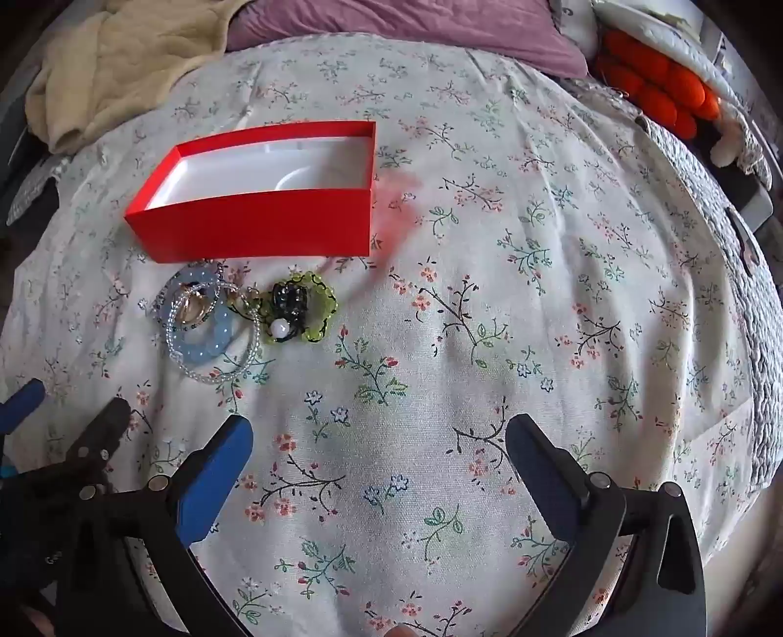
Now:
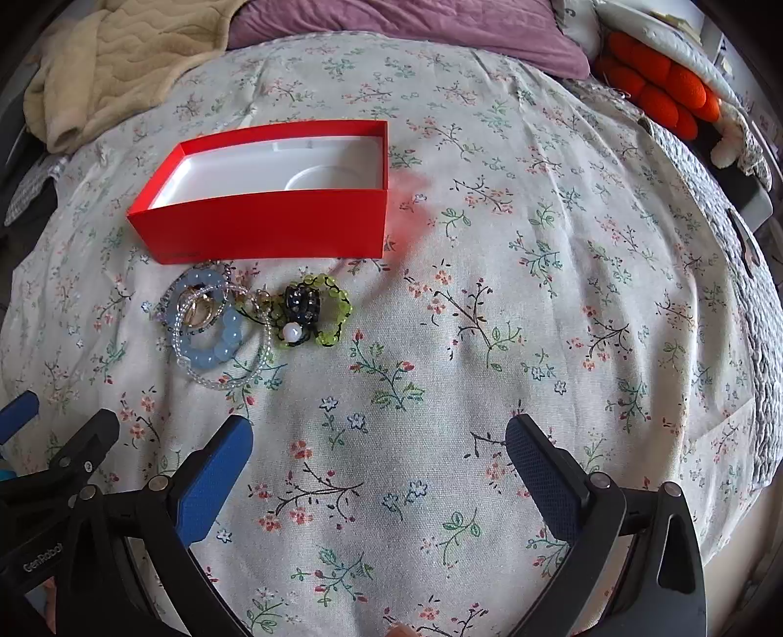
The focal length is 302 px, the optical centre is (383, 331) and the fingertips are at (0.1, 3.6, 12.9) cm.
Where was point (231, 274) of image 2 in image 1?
[223, 272]
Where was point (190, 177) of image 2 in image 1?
[186, 178]
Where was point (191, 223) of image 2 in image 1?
[185, 223]
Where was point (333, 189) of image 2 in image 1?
[321, 189]
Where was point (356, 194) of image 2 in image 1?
[342, 194]
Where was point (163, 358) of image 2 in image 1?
[158, 353]
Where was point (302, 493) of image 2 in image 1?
[286, 485]
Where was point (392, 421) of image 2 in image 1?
[374, 415]
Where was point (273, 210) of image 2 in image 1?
[264, 210]
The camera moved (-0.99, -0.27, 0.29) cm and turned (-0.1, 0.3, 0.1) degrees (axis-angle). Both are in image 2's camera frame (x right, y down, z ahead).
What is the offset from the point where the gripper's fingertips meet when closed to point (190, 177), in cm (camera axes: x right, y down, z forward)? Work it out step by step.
Same point in image 1: (186, 178)
Lens distortion: too large to triangulate
Depth by eye ≈ 18.2 cm
Right of the camera ≈ -15.5 cm
Down from the camera ≈ -12.3 cm
Offset = (right, down, depth) - fingertips = (-15.5, -12.3, 18.2) - (0.1, 3.6, 12.9) = (-15.6, -15.9, 5.3) cm
Between the fingers? no
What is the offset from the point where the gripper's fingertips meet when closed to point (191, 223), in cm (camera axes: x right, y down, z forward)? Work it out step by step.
Same point in image 1: (185, 223)
Lens distortion: too large to triangulate
Depth by eye ≈ 15.5 cm
Right of the camera ≈ -12.3 cm
Down from the camera ≈ -6.9 cm
Offset = (right, down, depth) - fingertips = (-12.3, -6.9, 15.5) - (0.1, 3.6, 12.9) = (-12.4, -10.5, 2.6) cm
Between the fingers? no
